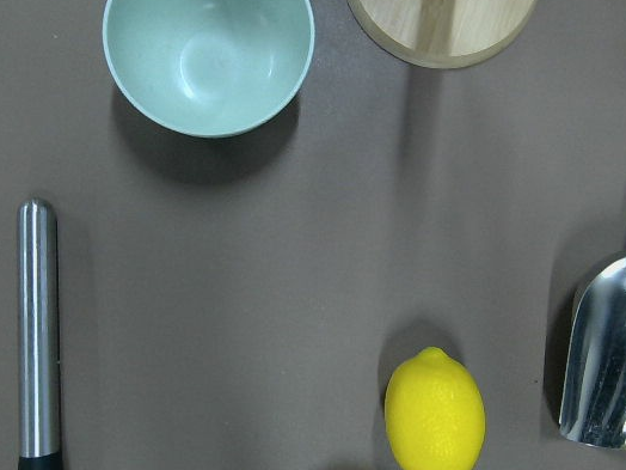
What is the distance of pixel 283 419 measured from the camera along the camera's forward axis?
1.287ft

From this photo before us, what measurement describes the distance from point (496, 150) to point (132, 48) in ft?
0.88

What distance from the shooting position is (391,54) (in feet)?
1.38

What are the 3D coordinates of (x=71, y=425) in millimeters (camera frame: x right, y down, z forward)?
(-170, 134, 382)

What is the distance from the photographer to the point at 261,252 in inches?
15.77

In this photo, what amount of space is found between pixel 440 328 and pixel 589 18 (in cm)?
26.4

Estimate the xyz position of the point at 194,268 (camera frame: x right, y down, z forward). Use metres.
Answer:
(-0.086, 0.024, 0.396)

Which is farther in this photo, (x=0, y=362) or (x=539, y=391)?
(x=539, y=391)

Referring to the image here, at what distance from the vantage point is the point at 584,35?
0.43m

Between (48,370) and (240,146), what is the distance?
0.20 meters

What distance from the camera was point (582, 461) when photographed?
404mm

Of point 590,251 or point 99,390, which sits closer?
point 99,390

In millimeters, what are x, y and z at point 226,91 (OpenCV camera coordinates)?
(-63, -104, 401)

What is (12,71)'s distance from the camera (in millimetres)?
398

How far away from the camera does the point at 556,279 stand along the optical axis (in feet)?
1.36

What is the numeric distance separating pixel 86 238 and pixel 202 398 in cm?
14.1

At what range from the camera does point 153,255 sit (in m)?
0.40

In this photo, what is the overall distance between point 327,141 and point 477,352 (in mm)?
189

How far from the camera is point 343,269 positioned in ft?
1.32

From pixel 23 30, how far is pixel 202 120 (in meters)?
0.15
